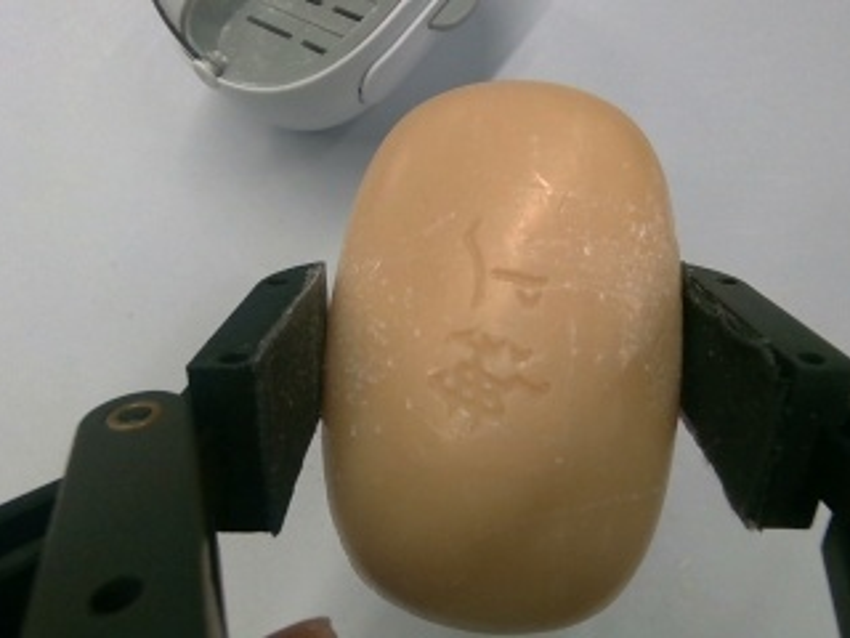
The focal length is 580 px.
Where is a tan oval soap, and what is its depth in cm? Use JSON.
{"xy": [500, 405], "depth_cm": 7.6}
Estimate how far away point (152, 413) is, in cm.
7.2
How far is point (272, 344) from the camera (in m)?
0.077
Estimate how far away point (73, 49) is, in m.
0.242
